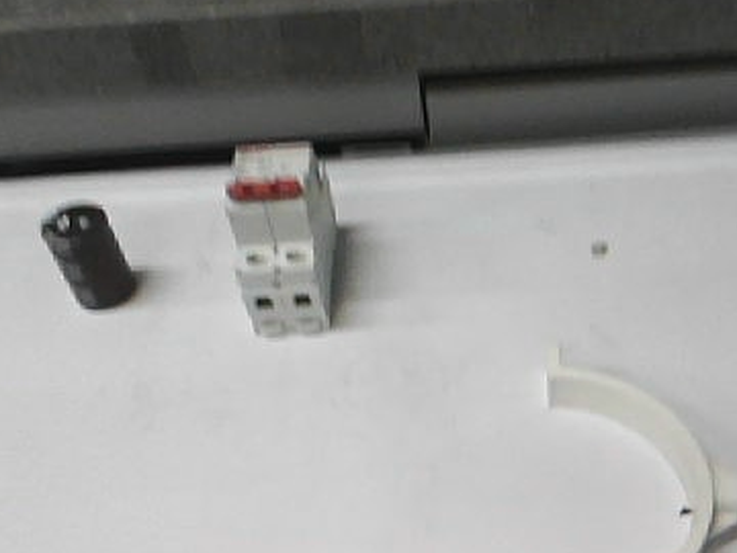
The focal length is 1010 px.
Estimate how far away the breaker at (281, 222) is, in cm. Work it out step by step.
Actual span ~ 8.5 cm
Opposite edges: (281, 144), (281, 334)
Apparent span = 334 - 144 = 190 px
Distance = focal length * actual span / apparent span = 1010 * 8.5 / 190 = 45.2 cm
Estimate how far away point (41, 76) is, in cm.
50.7
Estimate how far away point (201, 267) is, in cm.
50.9
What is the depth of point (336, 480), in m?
0.417
